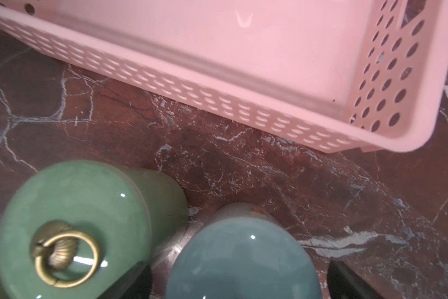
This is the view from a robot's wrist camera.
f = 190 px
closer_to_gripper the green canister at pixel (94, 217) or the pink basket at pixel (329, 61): green canister
